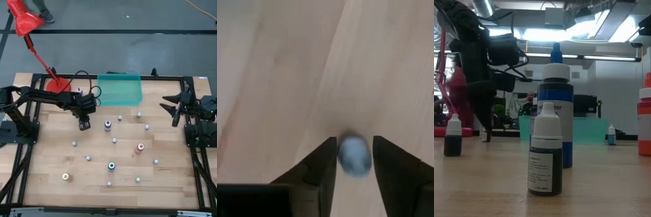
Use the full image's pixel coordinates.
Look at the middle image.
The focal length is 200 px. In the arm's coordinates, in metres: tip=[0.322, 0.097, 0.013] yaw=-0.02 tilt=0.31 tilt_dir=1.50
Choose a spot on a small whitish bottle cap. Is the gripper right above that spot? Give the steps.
Small whitish bottle cap: at (354, 155)
Spot straight below the gripper: (356, 142)
Error right in the picture ≈ -0.001 m
Error up in the picture ≈ -0.006 m
Picture right, in the arm's axes = (cos(yaw), sin(yaw)) = (cos(-0.02), sin(-0.02)) = (1.000, -0.020)
Picture up, in the arm's axes = (-sin(yaw), cos(yaw)) = (0.020, 1.000)
Move = error right · picture right + error up · picture up = -0.001 · (1.000, -0.020) + (-0.006) · (0.020, 1.000) = (-0.001, -0.006) m
Goal = tip + move = (0.322, 0.097) + (-0.001, -0.006) = (0.321, 0.091) m
Length of the move = √((-0.001)² + (-0.006)²) = 0.006 m
Lined up (within 0.02 m)? 0.006 < 0.02, so yes
